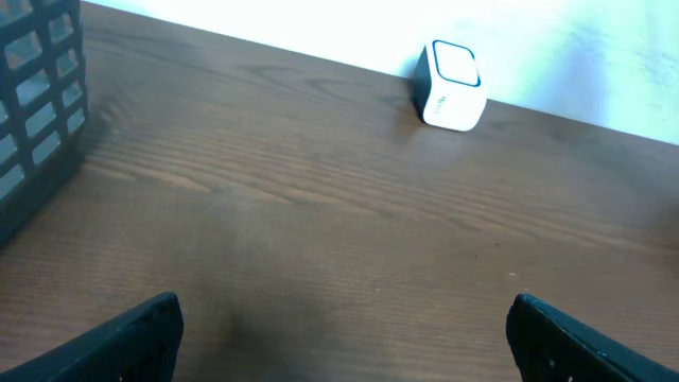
Can you tell me the distance from the gripper's fingers to the scanner near (454,86)?
0.448 m
